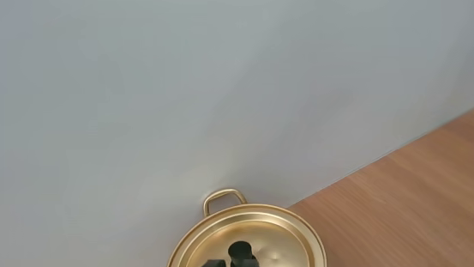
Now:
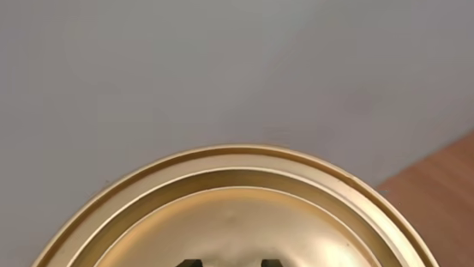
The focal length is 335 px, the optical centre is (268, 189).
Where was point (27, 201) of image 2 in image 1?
[87, 138]
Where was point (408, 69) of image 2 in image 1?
[364, 70]
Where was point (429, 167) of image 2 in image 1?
[398, 159]
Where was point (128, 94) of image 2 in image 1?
[157, 69]
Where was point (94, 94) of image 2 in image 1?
[136, 67]
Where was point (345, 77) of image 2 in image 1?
[311, 72]
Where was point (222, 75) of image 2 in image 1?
[219, 62]
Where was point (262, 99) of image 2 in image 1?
[248, 82]
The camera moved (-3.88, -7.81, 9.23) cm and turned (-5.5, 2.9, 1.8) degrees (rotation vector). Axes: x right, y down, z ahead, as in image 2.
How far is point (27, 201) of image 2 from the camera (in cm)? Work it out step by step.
Match in image 1: (87, 138)
Lens distortion: small
With the camera's turn undone = (87, 138) rotated by (5.5, -2.9, -1.8) degrees = (59, 109)
Disparity in y = 109 - 201 = -92 px
Pixels from centre = 109 - 189 = -80 px
Depth = (focal length * move down - pixels from centre * move ahead) / disparity = (335 * (-7.81) - (-80) * 9.23) / (-92) = (-2616.35 - (-738.4)) / (-92) = -1877.95 / (-92) = 20.4 cm
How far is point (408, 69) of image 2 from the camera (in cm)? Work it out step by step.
Match in image 1: (364, 70)
Lens distortion: small
With the camera's turn undone = (364, 70) rotated by (5.5, -2.9, -1.8) degrees = (345, 31)
Disparity in x = 345 - 408 = -63 px
Pixels from centre = 345 - 268 = 77 px
Depth = (focal length * move right - pixels from centre * move ahead) / disparity = (335 * (-3.88) - 77 * 9.23) / (-63) = (-1299.8 - 710.71) / (-63) = -2010.51 / (-63) = 31.9 cm
